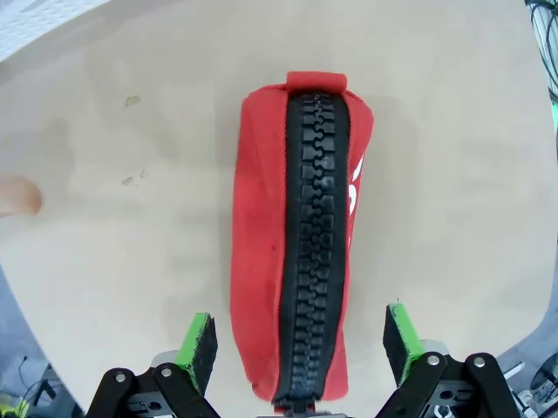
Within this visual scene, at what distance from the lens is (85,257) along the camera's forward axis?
22.3 centimetres

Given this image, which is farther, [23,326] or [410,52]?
[23,326]

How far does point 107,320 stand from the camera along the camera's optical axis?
0.237 metres

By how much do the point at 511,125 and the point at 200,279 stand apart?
0.319 m

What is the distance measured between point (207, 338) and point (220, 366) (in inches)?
6.14

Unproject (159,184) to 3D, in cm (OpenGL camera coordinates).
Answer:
(-8.6, 2.1, -21.8)

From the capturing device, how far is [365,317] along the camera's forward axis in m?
0.263

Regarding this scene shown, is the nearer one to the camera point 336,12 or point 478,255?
point 336,12

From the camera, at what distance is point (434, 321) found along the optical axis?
27.5cm

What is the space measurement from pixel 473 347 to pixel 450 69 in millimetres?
301

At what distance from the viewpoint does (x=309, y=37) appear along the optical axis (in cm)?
20.6

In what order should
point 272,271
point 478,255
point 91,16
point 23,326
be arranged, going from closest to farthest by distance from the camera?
point 272,271 < point 91,16 < point 478,255 < point 23,326

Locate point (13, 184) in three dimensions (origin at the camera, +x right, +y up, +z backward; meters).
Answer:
(-0.228, 0.025, -0.201)

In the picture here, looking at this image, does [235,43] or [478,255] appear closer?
[235,43]

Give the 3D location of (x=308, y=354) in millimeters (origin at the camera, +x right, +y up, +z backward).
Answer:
(15, -74, -151)

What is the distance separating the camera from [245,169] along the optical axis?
0.542 feet

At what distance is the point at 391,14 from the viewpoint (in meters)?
0.206

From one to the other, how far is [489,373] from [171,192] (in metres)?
0.217

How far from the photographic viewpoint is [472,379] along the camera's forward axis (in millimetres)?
80

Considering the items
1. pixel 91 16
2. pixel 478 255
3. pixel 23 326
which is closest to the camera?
pixel 91 16

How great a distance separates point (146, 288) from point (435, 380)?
21.8 centimetres

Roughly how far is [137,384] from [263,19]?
0.231m

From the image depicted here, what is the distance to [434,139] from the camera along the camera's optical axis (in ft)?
0.767
